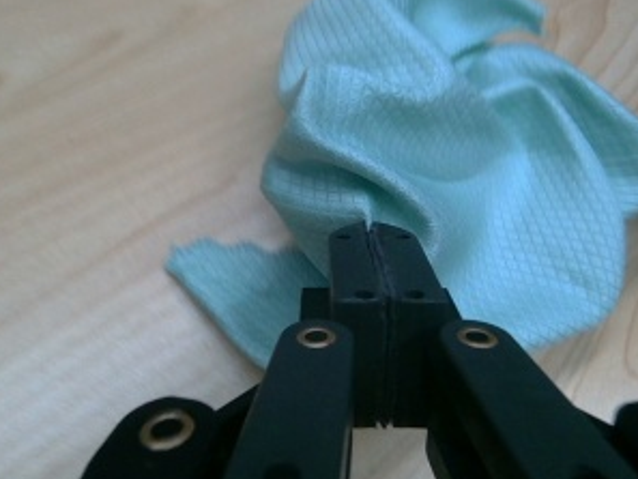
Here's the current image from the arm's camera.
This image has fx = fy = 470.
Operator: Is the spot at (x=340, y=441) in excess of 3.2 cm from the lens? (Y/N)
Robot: Y
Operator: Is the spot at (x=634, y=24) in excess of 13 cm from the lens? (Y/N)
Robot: Y
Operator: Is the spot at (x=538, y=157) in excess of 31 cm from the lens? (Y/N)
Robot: N
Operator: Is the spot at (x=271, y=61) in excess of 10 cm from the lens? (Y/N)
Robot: Y
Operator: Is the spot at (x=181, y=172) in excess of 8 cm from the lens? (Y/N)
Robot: Y
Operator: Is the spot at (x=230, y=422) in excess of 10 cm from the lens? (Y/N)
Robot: N
